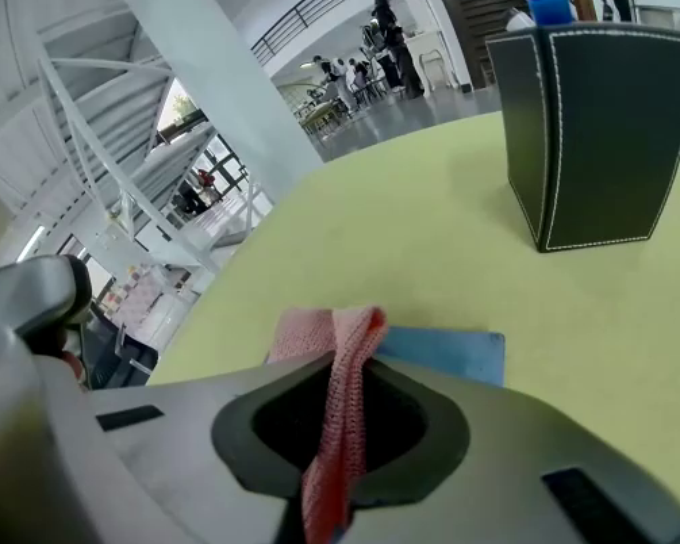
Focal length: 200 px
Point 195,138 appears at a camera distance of eight hundred eight millimetres.
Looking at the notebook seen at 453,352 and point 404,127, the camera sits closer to the notebook seen at 453,352.
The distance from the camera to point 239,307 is two hundred forty-one millimetres.
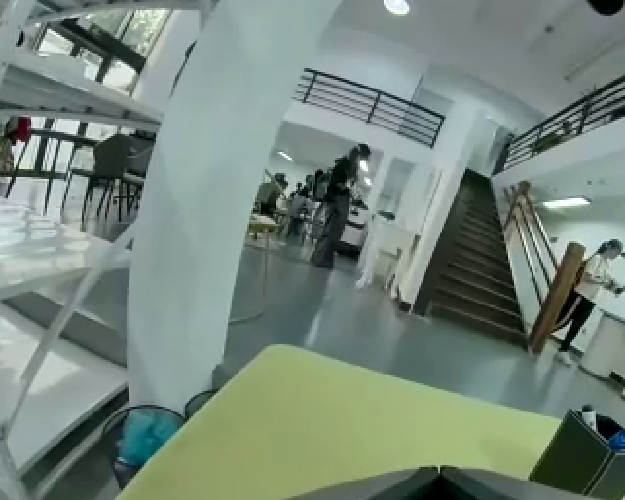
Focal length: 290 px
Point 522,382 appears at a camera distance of one thousand five hundred eighty-one millimetres.
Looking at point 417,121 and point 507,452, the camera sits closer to point 507,452.
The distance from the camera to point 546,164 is three thousand four hundred six millimetres.
